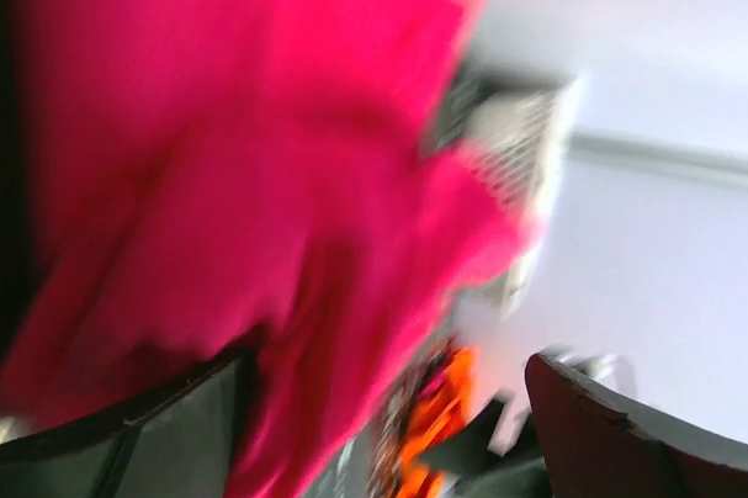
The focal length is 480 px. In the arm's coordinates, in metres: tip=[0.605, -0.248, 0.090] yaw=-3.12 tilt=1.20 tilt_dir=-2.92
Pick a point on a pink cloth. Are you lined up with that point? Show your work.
Pink cloth: at (237, 191)
Going straight down, the gripper lands at: (377, 359)
Error right in the picture ≈ 0.001 m
Error up in the picture ≈ 0.048 m
Picture right, in the arm's axes = (cos(yaw), sin(yaw)) = (cos(-3.12), sin(-3.12)) = (-1.000, -0.022)
Picture up, in the arm's axes = (-sin(yaw), cos(yaw)) = (0.022, -1.000)
Move = error right × picture right + error up × picture up = 0.001 × (-1.000, -0.022) + 0.048 × (0.022, -1.000) = (0.000, -0.048) m
Target = tip + move = (0.605, -0.248) + (0.000, -0.048) = (0.605, -0.296) m
Length of the move = √(0.000² + (-0.048)²) = 0.048 m
Lined up (within 0.02 m)? 0.048 ≥ 0.02, so no
